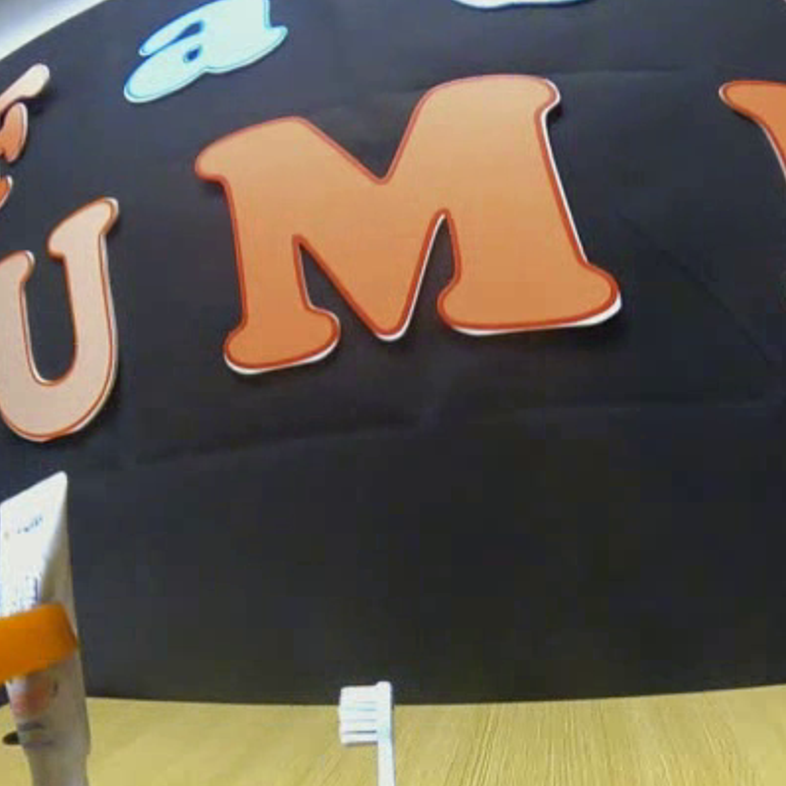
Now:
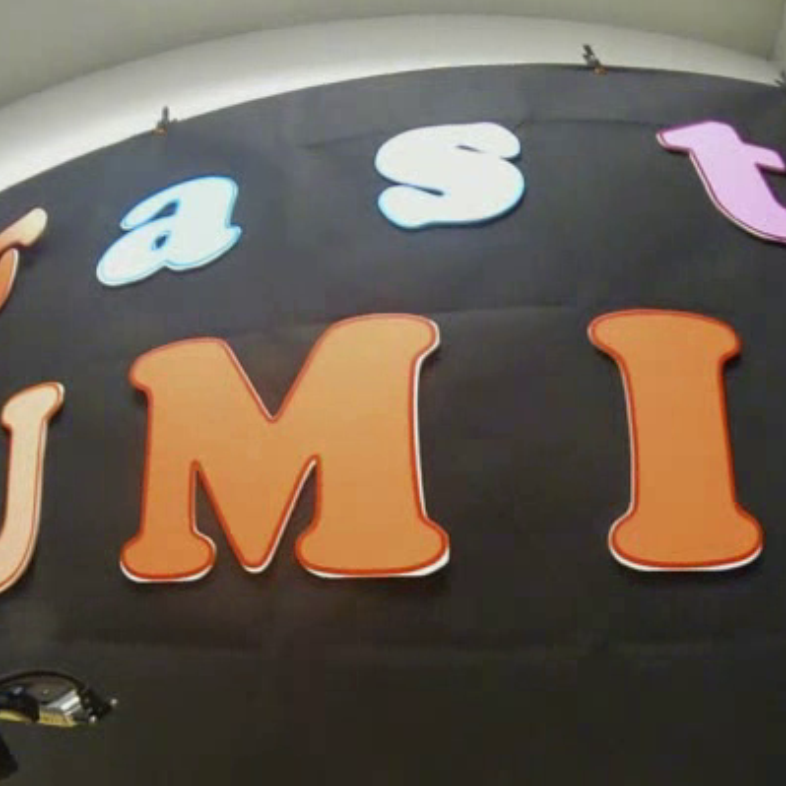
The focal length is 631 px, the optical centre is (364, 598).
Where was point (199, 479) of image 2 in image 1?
[306, 253]
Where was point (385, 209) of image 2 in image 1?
out of view
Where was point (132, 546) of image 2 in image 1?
[236, 337]
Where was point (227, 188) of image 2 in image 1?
[256, 0]
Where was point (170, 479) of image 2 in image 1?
[269, 259]
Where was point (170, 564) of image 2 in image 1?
[286, 347]
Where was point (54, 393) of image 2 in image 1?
[105, 208]
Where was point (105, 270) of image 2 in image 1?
[134, 91]
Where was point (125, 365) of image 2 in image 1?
[186, 161]
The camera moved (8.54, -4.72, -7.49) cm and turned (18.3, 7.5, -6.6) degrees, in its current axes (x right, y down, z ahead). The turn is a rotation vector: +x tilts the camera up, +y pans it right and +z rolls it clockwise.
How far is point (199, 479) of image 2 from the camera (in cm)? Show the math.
Match in image 1: (306, 253)
Lens distortion: too large to triangulate
Depth by eye ≈ 66.0 cm
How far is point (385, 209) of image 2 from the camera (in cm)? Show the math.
Match in image 1: out of view, so can't triangulate
Depth by eye ≈ 62.7 cm
